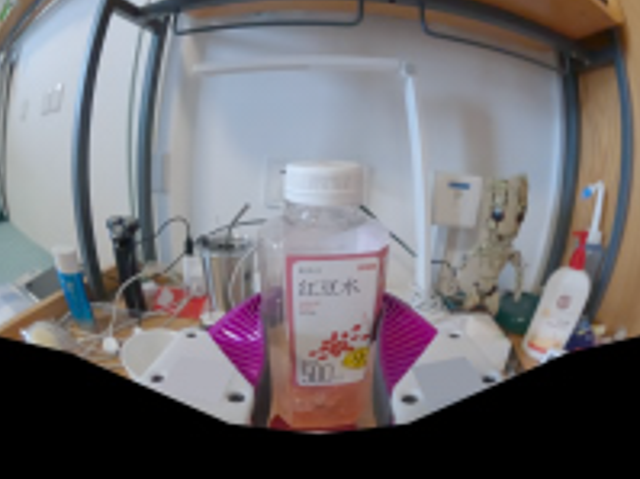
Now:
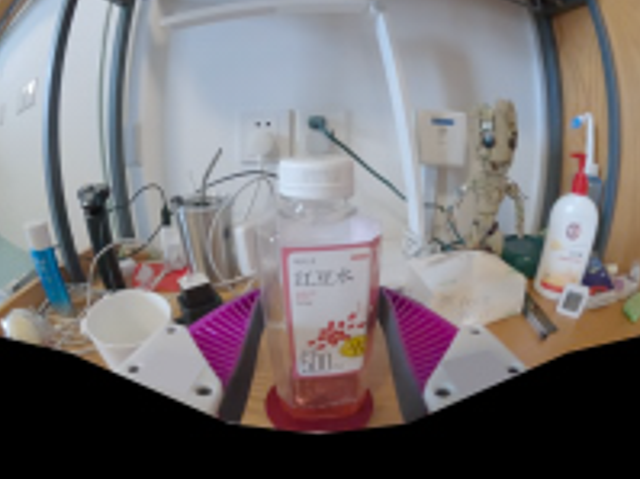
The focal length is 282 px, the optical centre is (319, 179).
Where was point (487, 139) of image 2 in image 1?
[496, 213]
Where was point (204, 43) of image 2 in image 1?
[236, 85]
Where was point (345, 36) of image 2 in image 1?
[374, 93]
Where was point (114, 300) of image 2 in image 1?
[145, 335]
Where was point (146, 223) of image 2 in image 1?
[170, 253]
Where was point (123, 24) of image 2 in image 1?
[155, 49]
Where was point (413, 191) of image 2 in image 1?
[423, 248]
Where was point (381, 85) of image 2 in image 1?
[404, 144]
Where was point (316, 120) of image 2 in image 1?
hidden
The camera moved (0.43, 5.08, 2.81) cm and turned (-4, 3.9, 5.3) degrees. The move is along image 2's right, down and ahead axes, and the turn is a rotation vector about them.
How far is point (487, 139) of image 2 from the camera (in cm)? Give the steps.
In image 1: (496, 213)
Lens distortion: too large to triangulate
Depth by eye ≈ 29.8 cm
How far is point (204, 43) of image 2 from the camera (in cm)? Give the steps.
In image 1: (236, 85)
Lens distortion: too large to triangulate
Depth by eye ≈ 41.5 cm
